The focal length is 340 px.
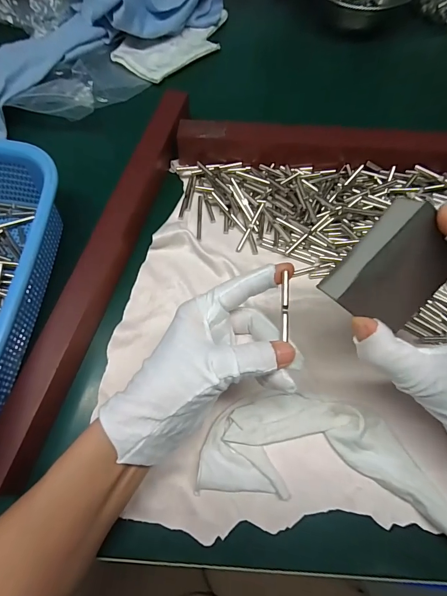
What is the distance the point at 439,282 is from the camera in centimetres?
20.7

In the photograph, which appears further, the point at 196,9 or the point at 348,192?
the point at 196,9

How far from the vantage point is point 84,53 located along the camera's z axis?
0.400 m

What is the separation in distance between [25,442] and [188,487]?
12.2 cm

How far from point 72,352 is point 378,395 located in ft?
0.799

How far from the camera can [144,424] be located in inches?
7.56

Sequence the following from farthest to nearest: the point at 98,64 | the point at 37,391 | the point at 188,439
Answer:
the point at 98,64 → the point at 188,439 → the point at 37,391

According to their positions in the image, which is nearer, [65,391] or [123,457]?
[123,457]

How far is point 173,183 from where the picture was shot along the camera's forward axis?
1.185ft

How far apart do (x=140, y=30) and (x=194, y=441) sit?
0.473 metres

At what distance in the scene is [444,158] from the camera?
1.137 ft

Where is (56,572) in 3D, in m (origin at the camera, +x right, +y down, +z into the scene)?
(-0.104, 0.170, 0.198)

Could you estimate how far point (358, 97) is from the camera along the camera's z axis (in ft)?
1.703

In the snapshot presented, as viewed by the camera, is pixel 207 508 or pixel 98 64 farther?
pixel 98 64

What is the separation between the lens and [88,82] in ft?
1.205

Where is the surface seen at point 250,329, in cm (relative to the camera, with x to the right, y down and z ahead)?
(1.7, 2.2, 23.6)

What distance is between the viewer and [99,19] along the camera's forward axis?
402 millimetres

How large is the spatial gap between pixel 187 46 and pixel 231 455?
0.479m

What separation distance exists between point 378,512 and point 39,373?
0.266 metres

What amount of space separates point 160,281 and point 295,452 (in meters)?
0.183

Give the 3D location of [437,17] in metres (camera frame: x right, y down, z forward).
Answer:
(0.265, -0.354, 0.454)

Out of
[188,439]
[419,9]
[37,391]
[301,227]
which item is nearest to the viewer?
[37,391]

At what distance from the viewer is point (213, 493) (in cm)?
25.0
